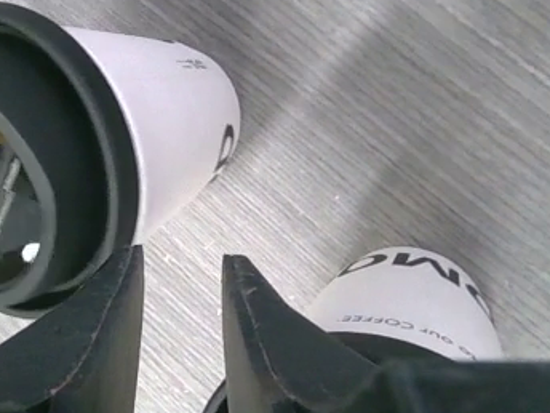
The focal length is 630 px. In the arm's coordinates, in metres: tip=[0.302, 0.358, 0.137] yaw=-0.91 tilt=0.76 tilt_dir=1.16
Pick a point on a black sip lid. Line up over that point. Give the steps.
Black sip lid: pixel (5, 157)
Spot straight below the gripper: (306, 179)
Gap right in the picture ≈ -0.043 m
Gap up in the picture ≈ 0.025 m
Picture right, in the arm's axes = (cos(yaw), sin(yaw)) = (cos(-0.91), sin(-0.91)) = (0.614, -0.790)
Picture up, in the arm's axes = (-sin(yaw), cos(yaw)) = (0.790, 0.614)
Move = gap right · picture right + gap up · picture up = -0.043 · (0.614, -0.790) + 0.025 · (0.790, 0.614) = (-0.007, 0.049) m
Target = tip + move = (0.302, 0.358) + (-0.007, 0.049) = (0.295, 0.407) m
Length of the move = √((-0.007)² + 0.049²) = 0.049 m
Lined up before moving (within 0.02 m)? 0.049 ≥ 0.02, so no
